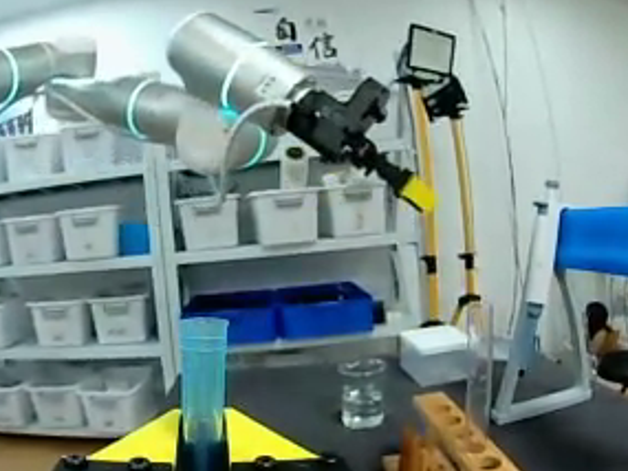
depth of the spot at (569, 188)
278 cm
depth of the spot at (311, 170)
211 cm
depth of the spot at (507, 247)
270 cm
depth of the spot at (102, 390)
197 cm
depth of the spot at (67, 148)
199 cm
depth of the spot at (369, 300)
203 cm
